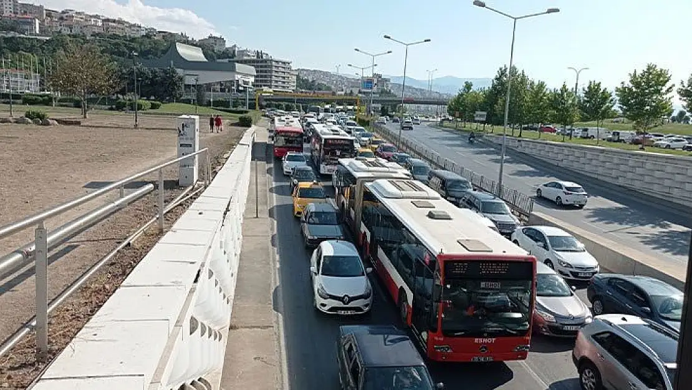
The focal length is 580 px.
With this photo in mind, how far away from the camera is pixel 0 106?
75875 millimetres

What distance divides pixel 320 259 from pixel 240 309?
260 cm

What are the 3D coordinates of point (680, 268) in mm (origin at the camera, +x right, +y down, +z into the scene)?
(10398, 2287, 18156)

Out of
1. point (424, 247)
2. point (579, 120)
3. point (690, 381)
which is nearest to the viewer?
point (690, 381)

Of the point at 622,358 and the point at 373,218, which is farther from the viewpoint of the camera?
the point at 373,218

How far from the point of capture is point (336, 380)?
1095cm

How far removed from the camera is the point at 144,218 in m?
11.8

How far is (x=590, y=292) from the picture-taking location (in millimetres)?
15492

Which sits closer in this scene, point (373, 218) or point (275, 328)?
point (275, 328)

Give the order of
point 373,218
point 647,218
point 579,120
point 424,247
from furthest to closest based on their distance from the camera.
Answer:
point 579,120
point 647,218
point 373,218
point 424,247

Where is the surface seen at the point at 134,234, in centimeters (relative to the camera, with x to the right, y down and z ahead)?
(-297, 56, 820)

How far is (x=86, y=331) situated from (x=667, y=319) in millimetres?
12654

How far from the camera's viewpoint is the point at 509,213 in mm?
24234

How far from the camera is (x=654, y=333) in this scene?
33.7ft

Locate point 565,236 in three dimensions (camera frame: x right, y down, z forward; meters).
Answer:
(7.24, 1.36, 19.30)

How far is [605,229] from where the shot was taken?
2639 cm

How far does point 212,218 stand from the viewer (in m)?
9.70

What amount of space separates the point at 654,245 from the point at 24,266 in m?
24.5

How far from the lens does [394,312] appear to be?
1480 centimetres

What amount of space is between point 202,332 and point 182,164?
1426cm

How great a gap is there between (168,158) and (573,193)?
20.7 metres

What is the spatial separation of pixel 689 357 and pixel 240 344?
10.4 meters

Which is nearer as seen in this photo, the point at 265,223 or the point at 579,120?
the point at 265,223
